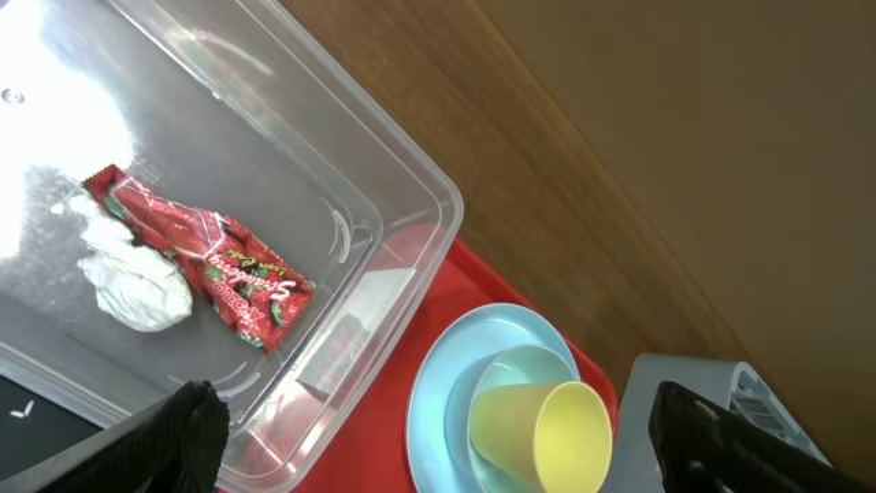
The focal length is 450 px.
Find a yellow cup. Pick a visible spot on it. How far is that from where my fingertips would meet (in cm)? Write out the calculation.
Where the fingertips would meet: pixel (434, 405), depth ~ 9.5 cm
Yellow cup: pixel (539, 422), depth ~ 27.7 cm
Forward = object depth - fingertip depth = 27.7 - 9.5 = 18.2 cm
Right of the fingertips ~ 6.4 cm
Down from the fingertips ~ 7.5 cm
Distance = sqrt(forward**2 + right**2 + down**2) = sqrt(18.2**2 + 6.4**2 + 7.5**2) = 20.7 cm
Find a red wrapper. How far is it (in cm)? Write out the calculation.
Pixel: (244, 280)
Edge pixels: (106, 168), (291, 323)
Size in the image = sqrt((291 - 106)**2 + (323 - 168)**2) = 241 px
Physical size ~ 13.4 cm
Depth = focal length * physical size / size in the image = 450 * 13.4 / 241 = 25.0 cm
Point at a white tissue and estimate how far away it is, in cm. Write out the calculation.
Pixel: (144, 295)
Edge pixels: (97, 299), (138, 246)
Size in the image = sqrt((138 - 97)**2 + (299 - 246)**2) = 67 px
Physical size ~ 3.3 cm
Depth = focal length * physical size / size in the image = 450 * 3.3 / 67 = 22.2 cm
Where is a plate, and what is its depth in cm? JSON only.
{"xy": [500, 326], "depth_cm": 38.5}
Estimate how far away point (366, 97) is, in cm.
24.1
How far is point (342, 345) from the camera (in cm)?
25.1
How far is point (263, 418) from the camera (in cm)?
26.7
